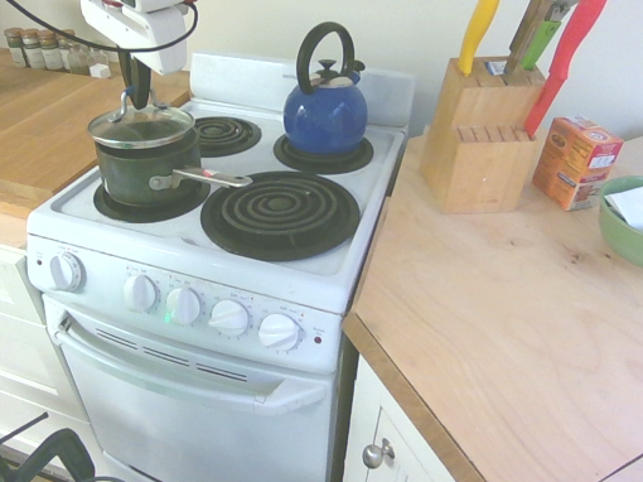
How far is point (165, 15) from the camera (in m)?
0.564
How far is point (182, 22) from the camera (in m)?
0.577
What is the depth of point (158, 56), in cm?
57.7
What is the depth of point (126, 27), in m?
0.609
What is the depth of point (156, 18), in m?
0.558
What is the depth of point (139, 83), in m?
0.676
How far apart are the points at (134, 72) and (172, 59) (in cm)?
10.1
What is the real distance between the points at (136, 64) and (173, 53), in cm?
9.0
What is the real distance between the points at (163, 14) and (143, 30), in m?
0.041
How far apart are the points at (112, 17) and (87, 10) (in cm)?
7.0
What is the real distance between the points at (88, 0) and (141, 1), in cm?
16.2
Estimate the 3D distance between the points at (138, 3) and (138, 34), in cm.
6.2
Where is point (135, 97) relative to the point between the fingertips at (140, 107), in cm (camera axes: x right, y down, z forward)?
0.0, -0.9, -2.7
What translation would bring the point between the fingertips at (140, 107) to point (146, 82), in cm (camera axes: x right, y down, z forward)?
1.9, -2.8, -3.6
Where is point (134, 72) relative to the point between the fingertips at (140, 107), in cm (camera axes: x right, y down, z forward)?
0.8, -3.6, -5.8
